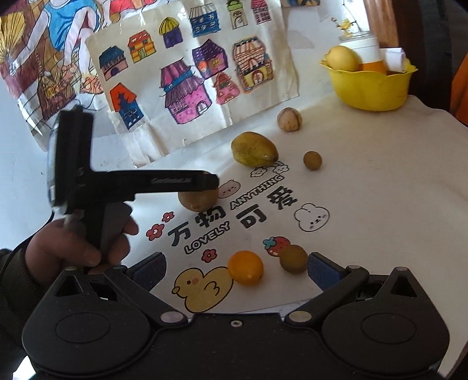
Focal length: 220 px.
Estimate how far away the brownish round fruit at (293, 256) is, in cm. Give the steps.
True size ~ 2.8 cm
Opposite edges: (293, 244), (293, 274)
Size in pixels = 274 - 244 = 30 px
Depth = focal length * true size / size in pixels = 220 * 2.8 / 30 = 20.5 cm
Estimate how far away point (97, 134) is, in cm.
31.3
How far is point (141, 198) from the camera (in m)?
0.381
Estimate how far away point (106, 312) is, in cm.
5.2
